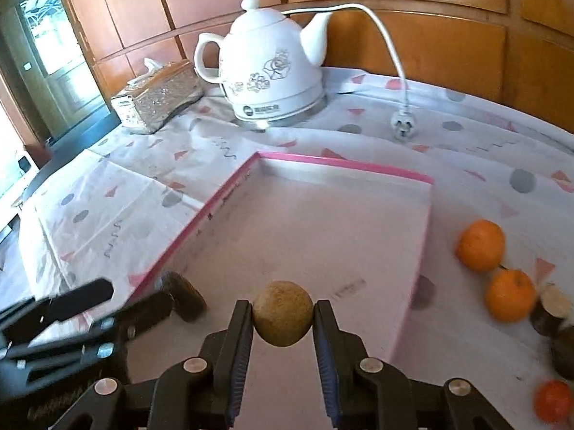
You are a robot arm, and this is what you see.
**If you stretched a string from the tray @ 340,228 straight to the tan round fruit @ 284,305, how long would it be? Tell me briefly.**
Looks like 6.0 inches.

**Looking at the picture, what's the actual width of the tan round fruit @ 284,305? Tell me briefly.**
Looks like 0.9 inches.

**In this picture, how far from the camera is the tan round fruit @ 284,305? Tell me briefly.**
Somewhere near 4.3 inches.

